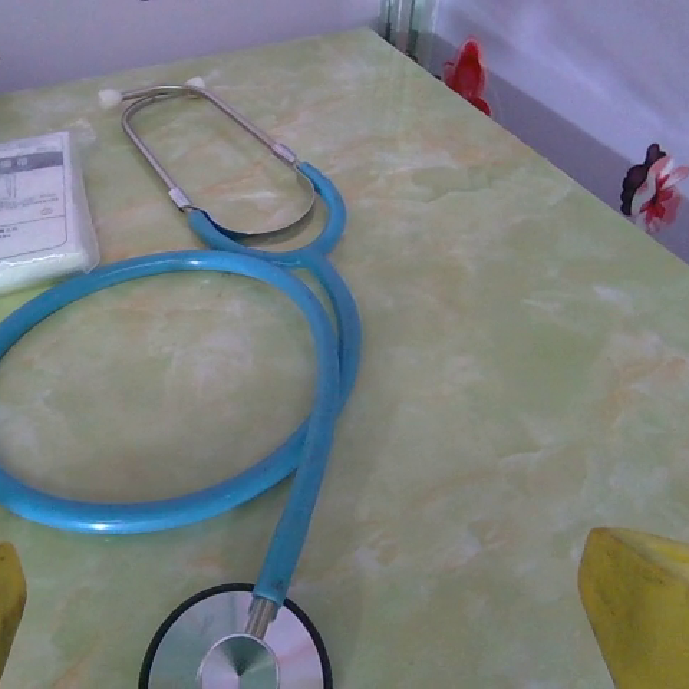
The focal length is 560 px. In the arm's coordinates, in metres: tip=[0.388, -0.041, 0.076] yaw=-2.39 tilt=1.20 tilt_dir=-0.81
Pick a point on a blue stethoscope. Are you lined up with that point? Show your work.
Blue stethoscope: at (315, 330)
Where the gripper would land if lowered straight down: (307, 662)
Gap right in the picture ≈ 0.006 m
Gap up in the picture ≈ 0.104 m
Picture right, in the arm's axes = (cos(yaw), sin(yaw)) = (cos(-2.39), sin(-2.39)) = (-0.731, -0.683)
Picture up, in the arm's axes = (-sin(yaw), cos(yaw)) = (0.683, -0.731)
Move = gap right × picture right + gap up × picture up = 0.006 × (-0.731, -0.683) + 0.104 × (0.683, -0.731) = (0.067, -0.080) m
Target = tip + move = (0.388, -0.041) + (0.067, -0.080) = (0.455, -0.121) m
Length of the move = √(0.067² + (-0.080)²) = 0.104 m
Lined up (within 0.02 m)? 0.104 ≥ 0.02, so no
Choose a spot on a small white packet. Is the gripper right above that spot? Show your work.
Small white packet: at (0, 216)
Where the gripper would land if lowered straight down: (307, 662)
Gap right in the picture ≈ -0.125 m
Gap up in the picture ≈ 0.165 m
Picture right, in the arm's axes = (cos(yaw), sin(yaw)) = (cos(-2.39), sin(-2.39)) = (-0.731, -0.683)
Picture up, in the arm's axes = (-sin(yaw), cos(yaw)) = (0.683, -0.731)
Move = gap right × picture right + gap up × picture up = -0.125 × (-0.731, -0.683) + 0.165 × (0.683, -0.731) = (0.204, -0.035) m
Target = tip + move = (0.388, -0.041) + (0.204, -0.035) = (0.592, -0.076) m
Length of the move = √(0.204² + (-0.035)²) = 0.207 m
Lined up (within 0.02 m)? 0.207 ≥ 0.02, so no
